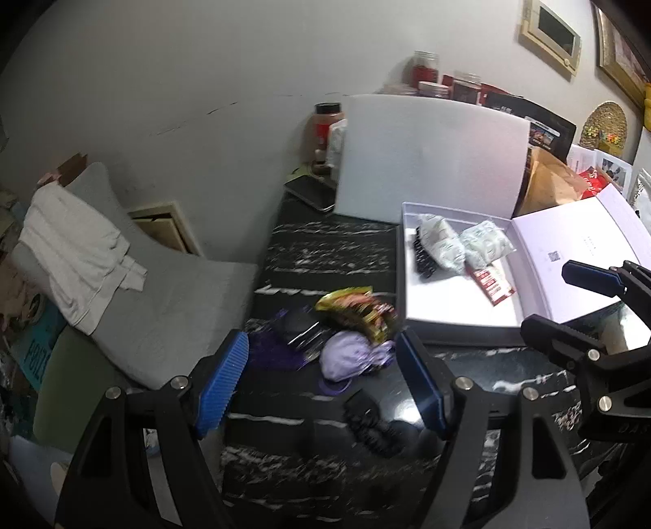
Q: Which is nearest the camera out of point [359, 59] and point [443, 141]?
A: Point [443, 141].
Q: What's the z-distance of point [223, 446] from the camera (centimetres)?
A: ~22.0 centimetres.
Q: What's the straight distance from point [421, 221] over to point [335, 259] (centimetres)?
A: ~14.9 centimetres.
